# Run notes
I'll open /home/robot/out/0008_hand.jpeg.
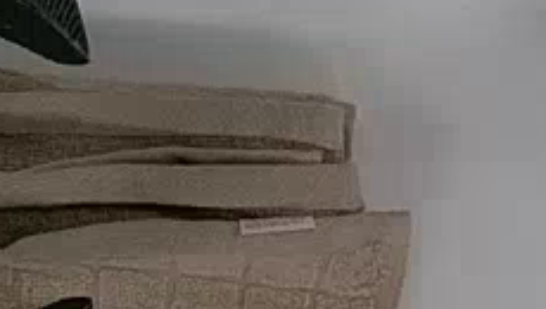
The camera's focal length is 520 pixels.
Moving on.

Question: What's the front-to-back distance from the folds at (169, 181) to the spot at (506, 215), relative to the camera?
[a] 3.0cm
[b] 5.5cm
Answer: [b] 5.5cm

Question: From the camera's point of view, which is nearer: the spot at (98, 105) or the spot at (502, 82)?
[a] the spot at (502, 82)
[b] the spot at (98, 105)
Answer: [b] the spot at (98, 105)

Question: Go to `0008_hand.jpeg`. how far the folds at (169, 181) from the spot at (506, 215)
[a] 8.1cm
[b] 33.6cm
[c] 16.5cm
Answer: [c] 16.5cm

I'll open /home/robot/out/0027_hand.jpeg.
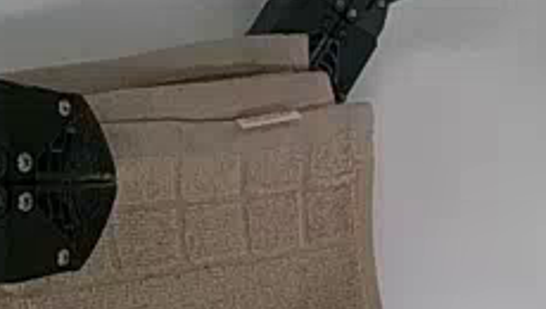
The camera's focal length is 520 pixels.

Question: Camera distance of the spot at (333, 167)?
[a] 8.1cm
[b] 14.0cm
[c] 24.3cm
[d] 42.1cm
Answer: [c] 24.3cm

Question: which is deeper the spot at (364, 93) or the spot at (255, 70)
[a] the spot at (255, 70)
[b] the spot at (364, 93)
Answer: [b] the spot at (364, 93)

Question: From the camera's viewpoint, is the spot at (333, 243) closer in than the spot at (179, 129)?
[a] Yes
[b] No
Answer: [b] No

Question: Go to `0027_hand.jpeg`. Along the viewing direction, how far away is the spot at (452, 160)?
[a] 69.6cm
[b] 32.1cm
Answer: [b] 32.1cm

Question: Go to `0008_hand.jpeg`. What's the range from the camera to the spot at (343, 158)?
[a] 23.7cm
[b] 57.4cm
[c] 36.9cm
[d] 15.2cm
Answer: [a] 23.7cm

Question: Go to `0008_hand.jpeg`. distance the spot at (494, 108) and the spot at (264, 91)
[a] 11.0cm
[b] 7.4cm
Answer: [a] 11.0cm

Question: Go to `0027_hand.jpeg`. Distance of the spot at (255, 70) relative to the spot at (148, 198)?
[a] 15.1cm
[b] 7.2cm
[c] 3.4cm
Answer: [b] 7.2cm

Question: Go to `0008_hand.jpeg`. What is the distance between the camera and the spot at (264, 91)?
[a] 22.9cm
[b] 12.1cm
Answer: [a] 22.9cm

